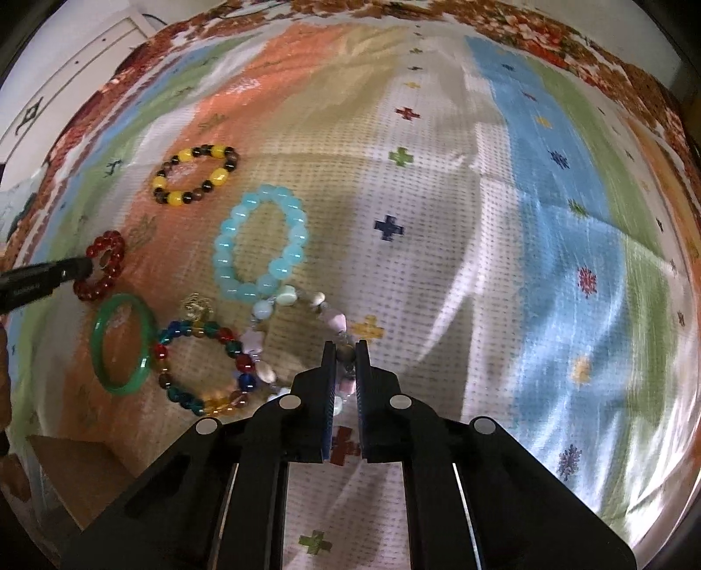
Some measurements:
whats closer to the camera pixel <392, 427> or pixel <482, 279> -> pixel <392, 427>
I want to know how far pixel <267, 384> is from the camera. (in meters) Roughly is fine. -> ~0.12 m
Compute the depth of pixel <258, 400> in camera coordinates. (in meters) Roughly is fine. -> ~0.12 m
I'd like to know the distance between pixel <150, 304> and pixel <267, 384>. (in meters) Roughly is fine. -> ~0.10 m
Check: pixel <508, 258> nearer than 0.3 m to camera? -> yes
